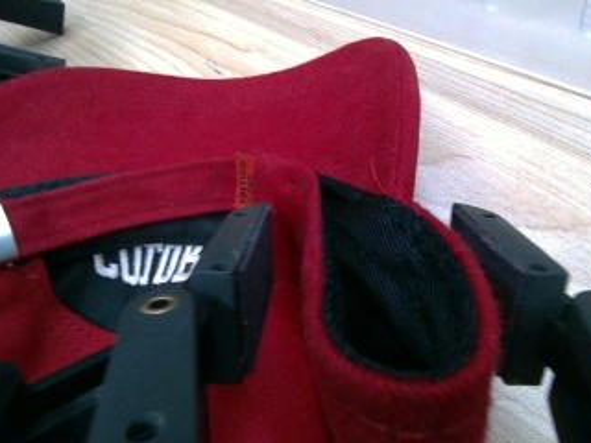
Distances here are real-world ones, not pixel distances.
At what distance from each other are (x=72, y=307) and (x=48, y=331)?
0.035 feet

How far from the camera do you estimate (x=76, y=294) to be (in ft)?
0.459

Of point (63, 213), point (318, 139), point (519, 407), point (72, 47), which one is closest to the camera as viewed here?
point (519, 407)

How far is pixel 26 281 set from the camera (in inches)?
4.97

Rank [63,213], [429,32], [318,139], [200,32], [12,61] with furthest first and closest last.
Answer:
[200,32]
[12,61]
[429,32]
[318,139]
[63,213]

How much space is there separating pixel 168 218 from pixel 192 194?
1.3cm

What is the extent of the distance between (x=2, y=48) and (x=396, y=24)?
202 millimetres

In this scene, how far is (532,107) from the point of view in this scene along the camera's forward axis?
15.8cm

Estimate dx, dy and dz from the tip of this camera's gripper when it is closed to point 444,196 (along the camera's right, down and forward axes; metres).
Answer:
(0.038, -0.016, 0.037)

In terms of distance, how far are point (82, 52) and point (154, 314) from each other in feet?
0.881

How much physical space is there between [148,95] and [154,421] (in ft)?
0.557

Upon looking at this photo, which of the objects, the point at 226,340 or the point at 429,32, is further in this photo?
the point at 429,32

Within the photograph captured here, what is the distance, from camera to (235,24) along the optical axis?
24.5cm

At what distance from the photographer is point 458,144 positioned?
6.22 inches

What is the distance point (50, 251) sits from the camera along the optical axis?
13.6 centimetres

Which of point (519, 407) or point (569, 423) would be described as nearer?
point (569, 423)

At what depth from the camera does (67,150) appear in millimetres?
172

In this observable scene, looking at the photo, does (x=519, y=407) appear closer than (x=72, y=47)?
Yes

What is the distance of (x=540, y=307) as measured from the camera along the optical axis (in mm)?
68

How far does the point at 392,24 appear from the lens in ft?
0.659

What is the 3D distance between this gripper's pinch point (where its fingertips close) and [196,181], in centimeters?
6.1

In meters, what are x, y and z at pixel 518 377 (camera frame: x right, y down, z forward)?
(0.043, 0.030, 0.073)

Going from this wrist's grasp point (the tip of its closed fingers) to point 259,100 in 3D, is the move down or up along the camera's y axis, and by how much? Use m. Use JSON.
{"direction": "up", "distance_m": 0.061}

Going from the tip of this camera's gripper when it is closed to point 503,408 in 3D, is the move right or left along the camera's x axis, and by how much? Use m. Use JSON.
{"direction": "right", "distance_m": 0.041}

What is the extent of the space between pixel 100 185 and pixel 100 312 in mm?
42

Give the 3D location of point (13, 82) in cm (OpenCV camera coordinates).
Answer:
(-11.7, -5.8, 17.6)

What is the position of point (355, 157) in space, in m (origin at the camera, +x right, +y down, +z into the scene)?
(0.021, -0.022, 0.139)
